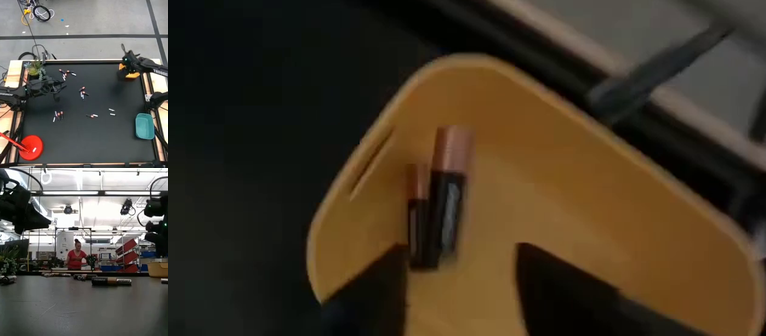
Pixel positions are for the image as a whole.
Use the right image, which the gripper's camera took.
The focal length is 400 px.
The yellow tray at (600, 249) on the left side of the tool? no
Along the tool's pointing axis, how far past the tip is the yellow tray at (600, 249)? 6.0 centimetres
